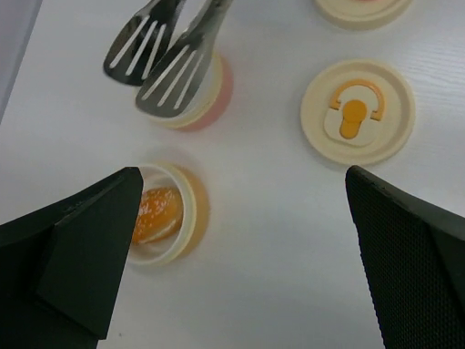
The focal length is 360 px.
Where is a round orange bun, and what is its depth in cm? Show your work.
Position in the image: (154, 215)
Opposite edges: (154, 241), (167, 187)
Apparent size = √((167 − 154)² + (241 − 187)²) = 56 px
Physical size ≈ 6.3 cm
Distance = focal length × physical size ÷ apparent size = 360 × 6.3 ÷ 56 = 40.5 cm
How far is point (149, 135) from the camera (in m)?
0.47
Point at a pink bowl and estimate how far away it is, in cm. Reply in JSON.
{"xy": [205, 101], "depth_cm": 39.8}
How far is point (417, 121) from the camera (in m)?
0.36
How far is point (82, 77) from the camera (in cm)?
53.6
